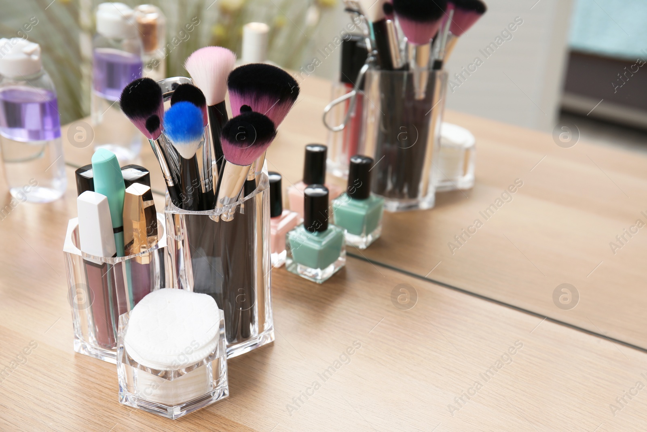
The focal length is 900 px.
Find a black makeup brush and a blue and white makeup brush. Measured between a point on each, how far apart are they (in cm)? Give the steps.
Black makeup brush: at (262, 96), depth ≈ 59.1 cm
Blue and white makeup brush: at (187, 148), depth ≈ 58.4 cm
Difference across the image ≈ 5.9 cm
Depth difference = 59.1 - 58.4 = 0.7 cm
Distance = √(difference across the image² + depth difference²) = √(5.9² + 0.7²) = 5.9 cm
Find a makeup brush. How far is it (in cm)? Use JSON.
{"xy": [150, 123], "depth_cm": 58.0}
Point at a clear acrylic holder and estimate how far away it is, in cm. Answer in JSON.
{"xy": [228, 263], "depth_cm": 62.7}
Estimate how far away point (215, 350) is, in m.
0.599
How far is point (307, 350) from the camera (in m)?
0.679
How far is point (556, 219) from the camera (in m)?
0.876
